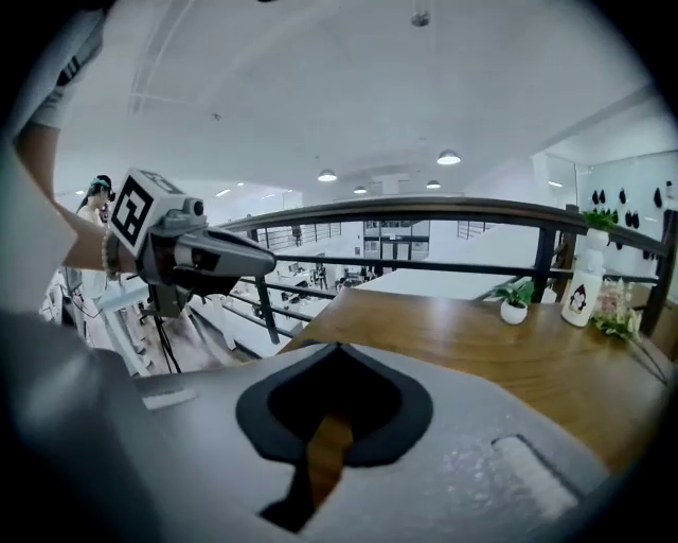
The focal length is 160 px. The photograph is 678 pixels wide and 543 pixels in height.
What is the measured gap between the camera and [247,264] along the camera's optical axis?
0.150 m

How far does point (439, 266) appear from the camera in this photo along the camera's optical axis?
1.697 ft

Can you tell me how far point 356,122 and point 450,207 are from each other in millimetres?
3755

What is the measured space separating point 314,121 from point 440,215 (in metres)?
3.642

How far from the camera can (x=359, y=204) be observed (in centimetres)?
55.4

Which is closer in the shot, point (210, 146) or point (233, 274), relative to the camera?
point (233, 274)

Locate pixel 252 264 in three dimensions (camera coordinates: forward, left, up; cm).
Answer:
(15.3, 9.0, 0.3)

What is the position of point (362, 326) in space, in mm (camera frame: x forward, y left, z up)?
(327, -49, -125)

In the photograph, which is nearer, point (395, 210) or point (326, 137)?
point (395, 210)

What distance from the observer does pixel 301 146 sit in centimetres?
332.3

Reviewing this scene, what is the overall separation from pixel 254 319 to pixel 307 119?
3.651m

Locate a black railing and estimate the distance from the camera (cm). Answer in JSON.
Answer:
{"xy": [445, 207], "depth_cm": 43.4}

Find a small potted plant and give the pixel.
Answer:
[516, 302]

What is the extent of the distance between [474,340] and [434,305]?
0.142 metres

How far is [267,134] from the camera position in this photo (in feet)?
8.329

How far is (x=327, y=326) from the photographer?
13.23 inches

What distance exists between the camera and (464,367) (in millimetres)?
187

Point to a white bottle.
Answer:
(580, 292)

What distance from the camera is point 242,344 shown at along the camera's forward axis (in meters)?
1.201

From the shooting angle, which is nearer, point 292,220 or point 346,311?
point 346,311
